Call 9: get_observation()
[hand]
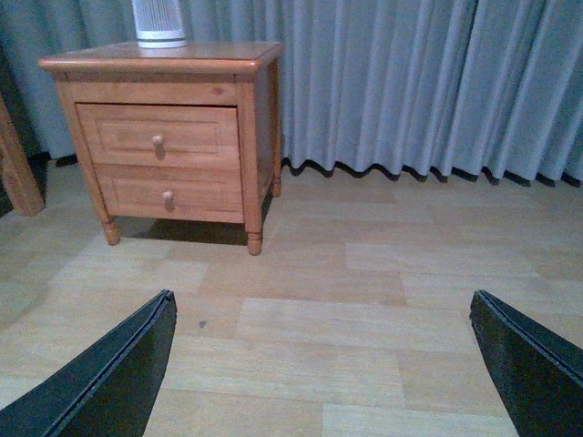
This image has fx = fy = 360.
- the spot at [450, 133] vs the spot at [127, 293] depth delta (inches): 10.0
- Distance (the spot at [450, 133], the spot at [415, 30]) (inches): 12.7
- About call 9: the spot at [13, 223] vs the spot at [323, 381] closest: spot at [323, 381]
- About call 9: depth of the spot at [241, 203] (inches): 34.3
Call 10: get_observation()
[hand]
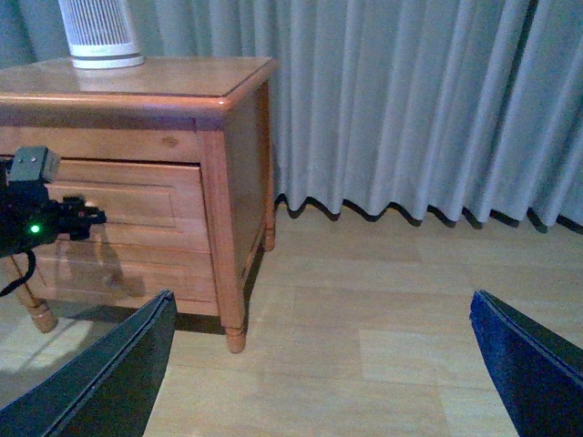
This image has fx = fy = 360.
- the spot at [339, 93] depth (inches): 37.3
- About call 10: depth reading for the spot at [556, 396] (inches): 2.9
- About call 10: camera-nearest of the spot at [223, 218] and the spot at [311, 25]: spot at [223, 218]
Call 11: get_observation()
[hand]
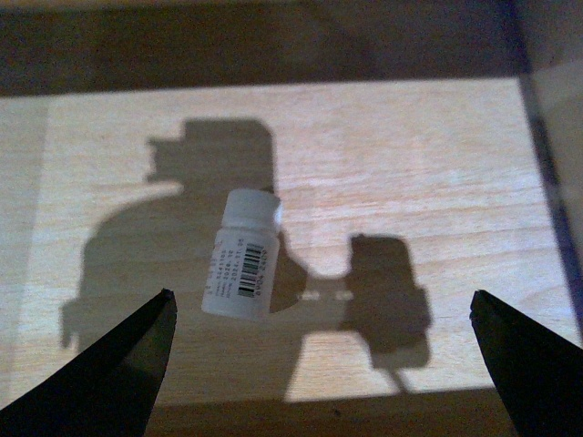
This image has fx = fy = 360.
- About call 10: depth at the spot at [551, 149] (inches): 38.9
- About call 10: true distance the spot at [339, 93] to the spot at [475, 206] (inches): 21.6
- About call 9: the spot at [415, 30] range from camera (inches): 39.9
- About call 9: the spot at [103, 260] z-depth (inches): 38.5
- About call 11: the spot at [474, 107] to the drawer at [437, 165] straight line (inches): 1.7
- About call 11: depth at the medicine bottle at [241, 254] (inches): 6.0
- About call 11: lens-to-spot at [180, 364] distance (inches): 6.7
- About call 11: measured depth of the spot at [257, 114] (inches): 8.0
